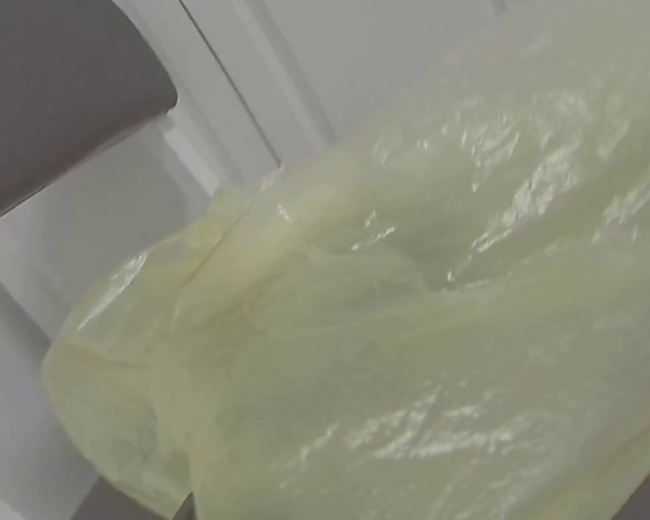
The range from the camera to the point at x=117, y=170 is 0.46 m.
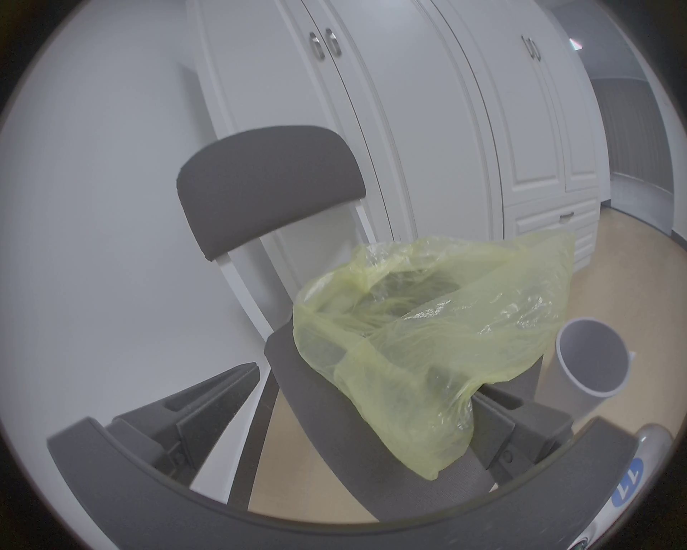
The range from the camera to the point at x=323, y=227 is 0.54 m.
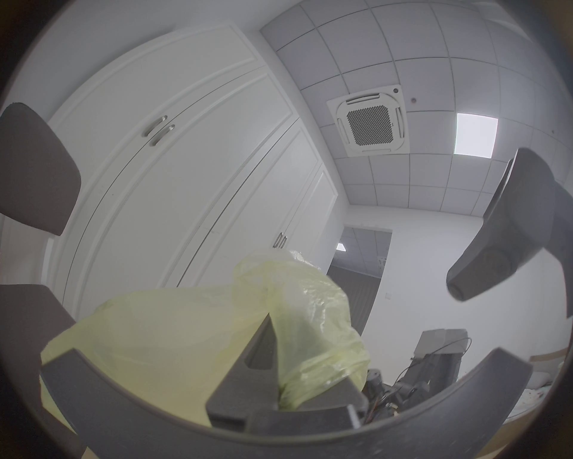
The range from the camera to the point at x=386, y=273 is 2.07 m.
